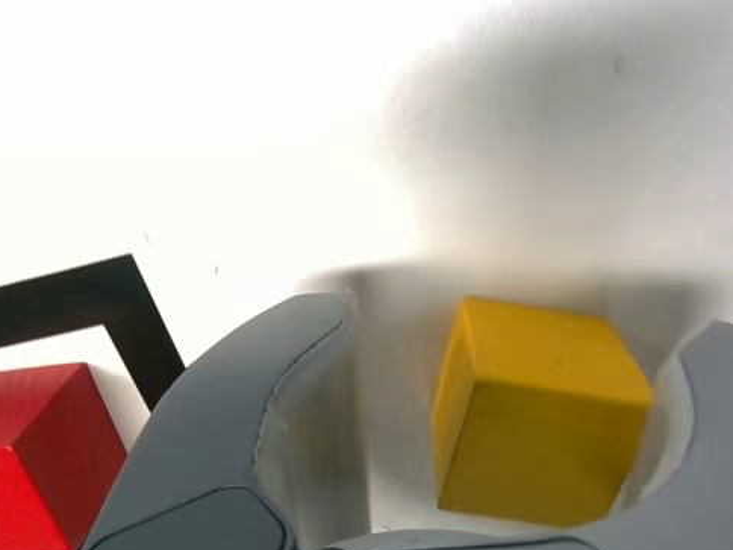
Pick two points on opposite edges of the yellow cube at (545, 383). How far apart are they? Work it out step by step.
Real size ≈ 5.5 cm
Endpoints: (525, 522), (556, 309)
Size in the image = √((556 - 525)² + (522 - 309)²) = 215 px
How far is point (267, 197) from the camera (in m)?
0.15
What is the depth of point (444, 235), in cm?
14.9
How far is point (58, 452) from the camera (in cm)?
16.3
